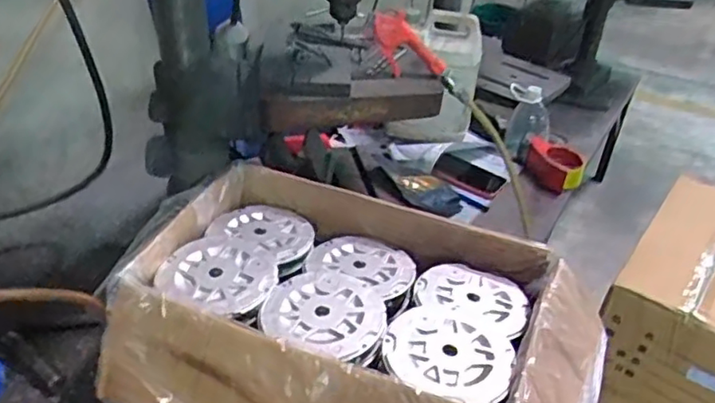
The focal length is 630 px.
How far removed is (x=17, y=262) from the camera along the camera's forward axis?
3.339ft

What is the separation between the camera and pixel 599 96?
6.246ft

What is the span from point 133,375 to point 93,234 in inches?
20.63

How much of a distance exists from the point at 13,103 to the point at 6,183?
169mm

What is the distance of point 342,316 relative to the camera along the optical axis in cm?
69.1

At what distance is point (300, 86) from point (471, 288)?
0.342 metres

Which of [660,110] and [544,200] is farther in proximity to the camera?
[660,110]

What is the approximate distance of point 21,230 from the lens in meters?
1.077

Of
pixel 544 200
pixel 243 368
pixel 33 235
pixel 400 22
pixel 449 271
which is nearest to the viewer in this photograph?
pixel 243 368

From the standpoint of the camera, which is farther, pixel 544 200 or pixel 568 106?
pixel 568 106

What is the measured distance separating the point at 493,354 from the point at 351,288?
17.8cm

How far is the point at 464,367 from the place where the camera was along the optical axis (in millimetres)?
637

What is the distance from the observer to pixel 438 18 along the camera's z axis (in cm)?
119.2

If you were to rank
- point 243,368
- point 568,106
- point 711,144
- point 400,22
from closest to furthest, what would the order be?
point 243,368, point 400,22, point 568,106, point 711,144

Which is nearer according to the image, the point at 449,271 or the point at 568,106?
the point at 449,271

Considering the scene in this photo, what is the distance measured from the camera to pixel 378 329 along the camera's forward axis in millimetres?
683

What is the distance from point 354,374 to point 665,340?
2.200 feet

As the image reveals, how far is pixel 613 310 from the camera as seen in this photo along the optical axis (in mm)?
1030

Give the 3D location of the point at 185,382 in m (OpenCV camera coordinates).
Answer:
(-0.178, 0.187, 0.652)

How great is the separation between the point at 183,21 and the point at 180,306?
1.350 feet

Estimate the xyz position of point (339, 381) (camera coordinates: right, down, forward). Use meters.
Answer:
(-0.017, 0.171, 0.600)

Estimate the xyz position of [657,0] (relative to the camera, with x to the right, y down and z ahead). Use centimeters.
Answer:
(84.1, -56.4, 175.5)

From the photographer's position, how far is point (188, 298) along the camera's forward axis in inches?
27.57
